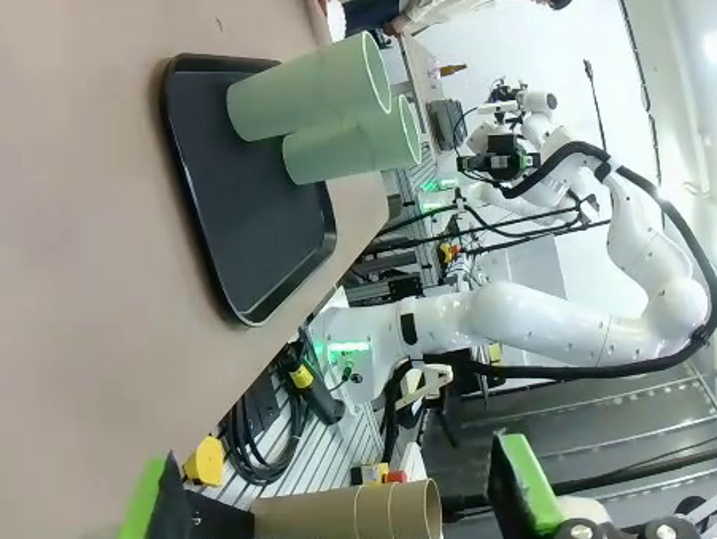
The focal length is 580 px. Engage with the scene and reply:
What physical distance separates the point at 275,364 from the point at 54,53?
0.609 m

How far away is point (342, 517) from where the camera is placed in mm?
659

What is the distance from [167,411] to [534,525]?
1.111 feet

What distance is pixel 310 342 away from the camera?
36.56 inches

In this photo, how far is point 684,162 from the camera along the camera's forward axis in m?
3.598

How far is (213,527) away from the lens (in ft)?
1.995

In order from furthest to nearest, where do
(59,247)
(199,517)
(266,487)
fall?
(266,487) → (199,517) → (59,247)

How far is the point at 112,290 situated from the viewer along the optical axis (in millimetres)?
360

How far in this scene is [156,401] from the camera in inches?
14.99

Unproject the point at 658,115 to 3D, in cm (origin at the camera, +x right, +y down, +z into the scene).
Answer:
(210.3, -106.2, 356.4)

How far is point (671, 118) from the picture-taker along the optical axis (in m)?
3.549

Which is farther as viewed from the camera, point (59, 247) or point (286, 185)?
point (286, 185)

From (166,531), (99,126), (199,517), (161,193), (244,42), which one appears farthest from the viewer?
(244,42)

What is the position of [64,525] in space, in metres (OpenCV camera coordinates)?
(-0.161, 0.142, 0.269)

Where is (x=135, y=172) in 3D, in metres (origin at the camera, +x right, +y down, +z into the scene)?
(-0.168, -0.073, 0.410)

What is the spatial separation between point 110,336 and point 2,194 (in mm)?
118

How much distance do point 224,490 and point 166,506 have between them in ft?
2.069

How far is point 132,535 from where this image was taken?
0.327 feet

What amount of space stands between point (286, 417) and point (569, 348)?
48.4cm

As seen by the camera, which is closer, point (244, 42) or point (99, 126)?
point (99, 126)

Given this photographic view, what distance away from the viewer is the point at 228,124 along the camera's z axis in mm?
565

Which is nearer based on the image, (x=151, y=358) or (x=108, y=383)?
(x=108, y=383)

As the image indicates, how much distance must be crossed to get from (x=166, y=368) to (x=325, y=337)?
1.906 ft
